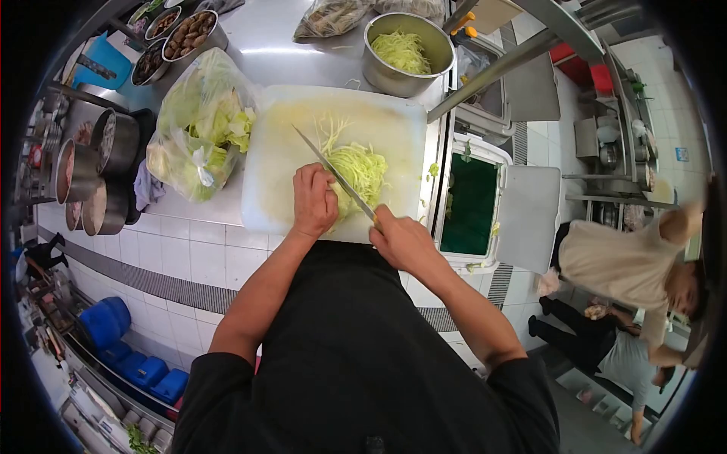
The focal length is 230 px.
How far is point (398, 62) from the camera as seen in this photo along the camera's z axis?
0.44m

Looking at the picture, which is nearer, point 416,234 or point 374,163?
point 416,234

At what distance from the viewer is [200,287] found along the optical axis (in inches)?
52.45

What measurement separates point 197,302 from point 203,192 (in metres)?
1.41

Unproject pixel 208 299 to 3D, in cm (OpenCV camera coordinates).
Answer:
(-113.1, 47.1, 136.7)

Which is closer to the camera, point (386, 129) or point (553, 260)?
point (386, 129)

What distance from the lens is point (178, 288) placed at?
1290 millimetres

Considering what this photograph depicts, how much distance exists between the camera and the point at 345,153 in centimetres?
45.2

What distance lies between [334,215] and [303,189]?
72 millimetres

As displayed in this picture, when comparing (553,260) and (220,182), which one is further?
(553,260)

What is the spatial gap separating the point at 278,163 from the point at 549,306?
2.40 m

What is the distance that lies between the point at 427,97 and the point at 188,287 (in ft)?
5.93

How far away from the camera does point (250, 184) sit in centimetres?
46.0

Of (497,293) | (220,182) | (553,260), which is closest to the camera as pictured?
(220,182)

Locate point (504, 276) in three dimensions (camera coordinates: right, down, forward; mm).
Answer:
(1135, 338, 1637)

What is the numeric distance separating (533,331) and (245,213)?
8.206 feet

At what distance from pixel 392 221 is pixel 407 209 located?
0.514 ft

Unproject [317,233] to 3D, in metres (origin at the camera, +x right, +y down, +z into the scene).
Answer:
(-0.087, -0.002, 0.423)

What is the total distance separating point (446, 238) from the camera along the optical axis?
39.15 inches

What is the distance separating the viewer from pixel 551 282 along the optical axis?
1.49m

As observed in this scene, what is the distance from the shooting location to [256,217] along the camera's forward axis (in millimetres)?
474

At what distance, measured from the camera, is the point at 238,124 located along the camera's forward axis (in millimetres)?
412

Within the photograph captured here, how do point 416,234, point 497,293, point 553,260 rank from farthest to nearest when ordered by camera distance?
point 497,293 → point 553,260 → point 416,234
